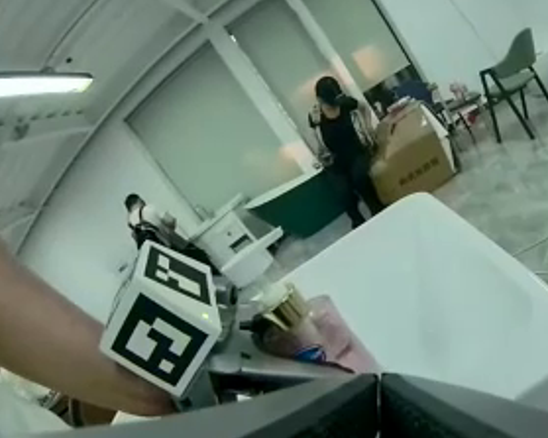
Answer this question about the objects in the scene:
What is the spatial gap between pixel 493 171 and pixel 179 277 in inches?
83.86

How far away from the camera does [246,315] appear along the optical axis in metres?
0.268

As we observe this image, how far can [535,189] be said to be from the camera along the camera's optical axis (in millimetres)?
1188

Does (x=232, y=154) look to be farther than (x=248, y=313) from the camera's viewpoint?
Yes

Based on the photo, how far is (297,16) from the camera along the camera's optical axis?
3223mm

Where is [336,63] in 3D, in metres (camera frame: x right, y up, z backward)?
(0.620, 1.782, -3.179)

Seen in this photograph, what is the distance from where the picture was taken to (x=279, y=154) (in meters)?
3.765

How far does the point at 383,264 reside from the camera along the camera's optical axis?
0.902 meters

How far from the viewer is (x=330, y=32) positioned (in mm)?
3208

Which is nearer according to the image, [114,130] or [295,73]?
[295,73]

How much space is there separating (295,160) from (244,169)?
680mm

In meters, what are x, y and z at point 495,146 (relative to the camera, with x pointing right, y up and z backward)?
(1.742, 0.636, -1.920)

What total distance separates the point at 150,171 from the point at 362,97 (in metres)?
2.871

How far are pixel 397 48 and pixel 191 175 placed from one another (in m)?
3.057

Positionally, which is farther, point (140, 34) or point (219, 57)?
point (219, 57)

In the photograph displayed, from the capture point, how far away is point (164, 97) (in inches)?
151.38

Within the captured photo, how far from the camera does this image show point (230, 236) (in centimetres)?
364.7
